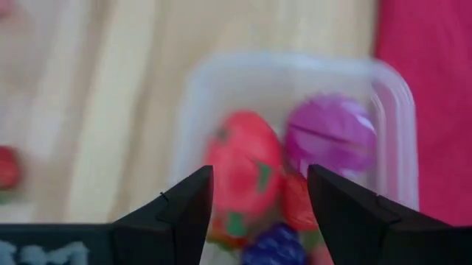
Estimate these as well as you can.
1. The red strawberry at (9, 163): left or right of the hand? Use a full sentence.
Relative to the gripper, the red strawberry at (9, 163) is on the left.
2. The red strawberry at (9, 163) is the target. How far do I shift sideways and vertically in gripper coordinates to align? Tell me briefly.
It's 17.9 cm to the left and 2.6 cm down.
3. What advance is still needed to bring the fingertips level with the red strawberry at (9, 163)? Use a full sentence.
Counting only the direction the gripper points, the red strawberry at (9, 163) is ahead of the jaw tips by 6.0 cm.
